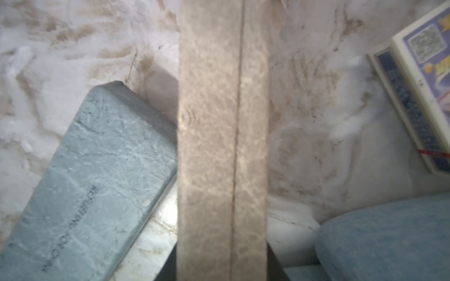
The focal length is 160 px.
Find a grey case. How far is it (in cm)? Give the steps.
Pixel: (108, 177)
Opposite edges: (45, 172), (143, 226)
Span in pixels = sqrt((143 - 45)^2 + (226 - 172)^2) = 112 px
True span ≈ 6.4 cm
Distance = focal length * true span / span in pixels = 160 * 6.4 / 112 = 9.1 cm
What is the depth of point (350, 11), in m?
0.100
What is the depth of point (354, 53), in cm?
10.2
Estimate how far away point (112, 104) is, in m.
0.087
